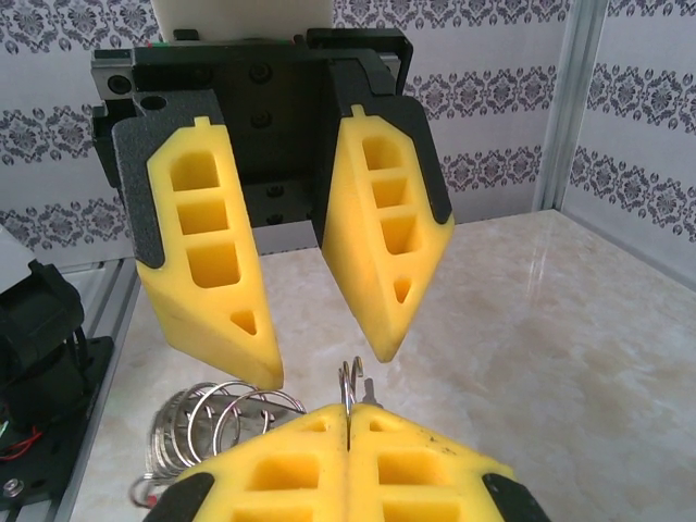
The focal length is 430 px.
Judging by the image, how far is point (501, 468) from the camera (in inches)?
2.58

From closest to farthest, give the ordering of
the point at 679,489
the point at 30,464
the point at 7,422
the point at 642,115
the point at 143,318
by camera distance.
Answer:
1. the point at 679,489
2. the point at 30,464
3. the point at 7,422
4. the point at 143,318
5. the point at 642,115

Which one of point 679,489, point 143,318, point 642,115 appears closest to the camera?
point 679,489

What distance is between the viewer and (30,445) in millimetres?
374

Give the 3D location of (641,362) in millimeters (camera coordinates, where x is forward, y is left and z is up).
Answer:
(439, -304, -101)

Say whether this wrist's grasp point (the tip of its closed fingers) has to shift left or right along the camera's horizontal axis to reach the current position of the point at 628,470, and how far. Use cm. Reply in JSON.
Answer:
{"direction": "right", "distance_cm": 22.4}

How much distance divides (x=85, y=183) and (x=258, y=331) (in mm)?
649

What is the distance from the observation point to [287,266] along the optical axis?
641 millimetres

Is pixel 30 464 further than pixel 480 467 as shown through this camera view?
Yes

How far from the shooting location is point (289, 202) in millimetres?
162

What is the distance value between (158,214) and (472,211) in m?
0.770

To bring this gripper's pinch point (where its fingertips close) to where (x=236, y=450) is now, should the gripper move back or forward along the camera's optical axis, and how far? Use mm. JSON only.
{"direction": "back", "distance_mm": 22}

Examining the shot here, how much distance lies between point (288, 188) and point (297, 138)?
0.020 m

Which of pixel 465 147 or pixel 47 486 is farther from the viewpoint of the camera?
pixel 465 147

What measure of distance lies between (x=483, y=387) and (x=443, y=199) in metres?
0.352

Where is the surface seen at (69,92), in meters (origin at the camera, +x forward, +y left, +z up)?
(0.557, 0.368, 0.227)

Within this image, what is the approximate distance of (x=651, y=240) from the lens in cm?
63.7

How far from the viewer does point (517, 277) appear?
1.931 feet

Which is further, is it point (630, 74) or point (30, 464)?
point (630, 74)

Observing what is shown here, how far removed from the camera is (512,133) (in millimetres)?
753

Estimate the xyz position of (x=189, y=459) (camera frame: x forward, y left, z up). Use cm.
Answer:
(35.6, 13.3, -16.3)

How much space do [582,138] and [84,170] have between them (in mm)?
800

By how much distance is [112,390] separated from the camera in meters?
0.439

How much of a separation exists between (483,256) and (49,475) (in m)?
0.569

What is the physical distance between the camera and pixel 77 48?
1.761ft

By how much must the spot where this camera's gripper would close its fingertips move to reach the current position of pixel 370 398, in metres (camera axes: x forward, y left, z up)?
(0.323, -0.021, -0.094)

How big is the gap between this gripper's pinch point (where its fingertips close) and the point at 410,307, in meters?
0.031
